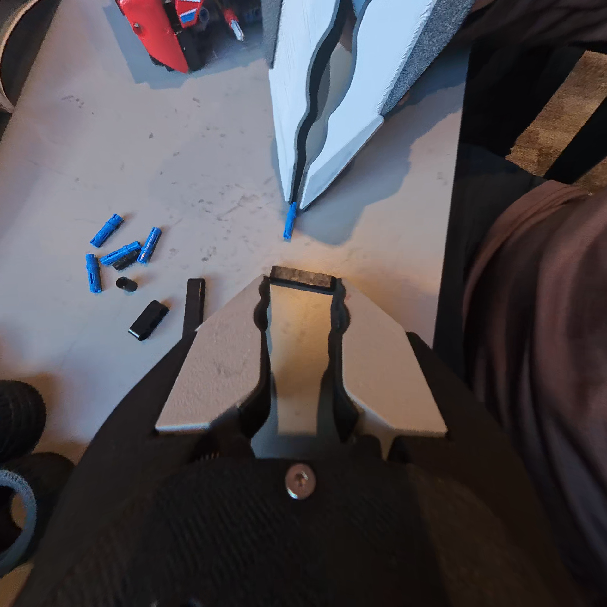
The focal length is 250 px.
the small black bush seen at (126,284) distance from the short black beam seen at (300,278): 100 mm
the black pin seen at (125,262) z distance from camera: 153 mm
the small black bush seen at (126,284) camera range: 147 mm
the short black beam seen at (300,278) camera distance: 149 mm
the spot at (443,432) depth estimate: 62 mm
